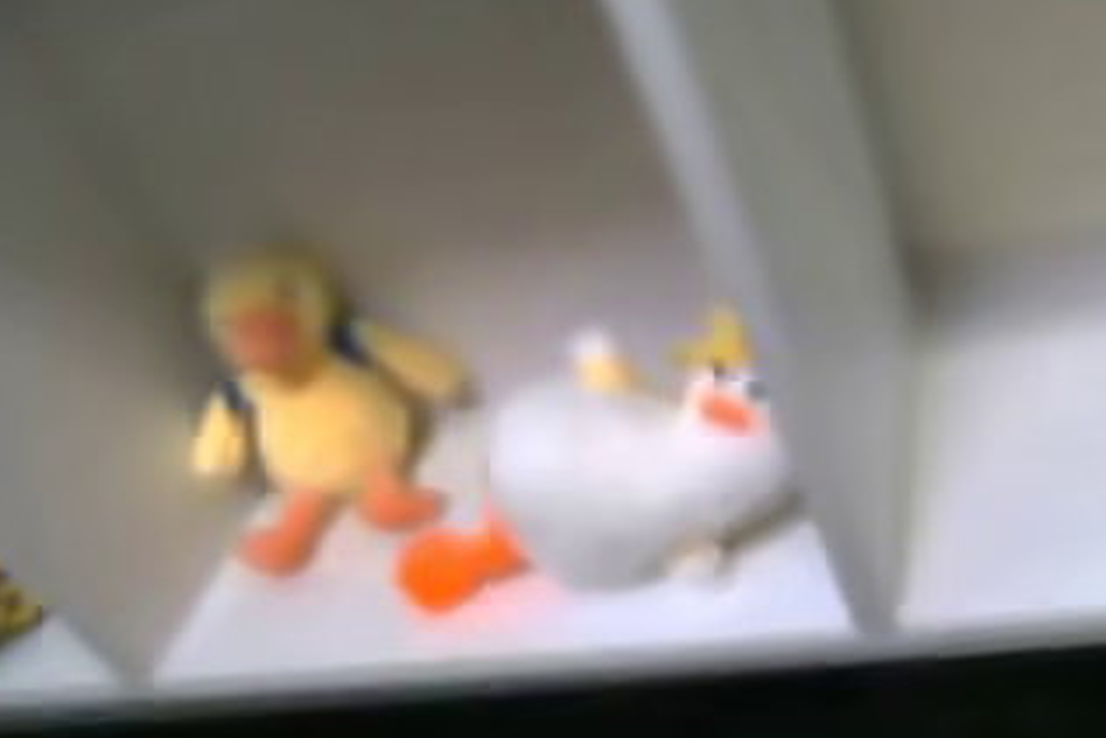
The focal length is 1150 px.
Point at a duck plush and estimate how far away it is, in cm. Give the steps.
Position in the image: (638, 473)
Edges: (569, 379), (603, 590)
Size in the image = √((603 − 569)² + (590 − 379)²) = 214 px
True size ≈ 7.9 cm
Distance = focal length × true size ÷ size in the image = 1150 × 7.9 ÷ 214 = 42.5 cm
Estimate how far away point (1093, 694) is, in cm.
42.8
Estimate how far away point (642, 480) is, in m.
0.391
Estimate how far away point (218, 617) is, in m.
0.500
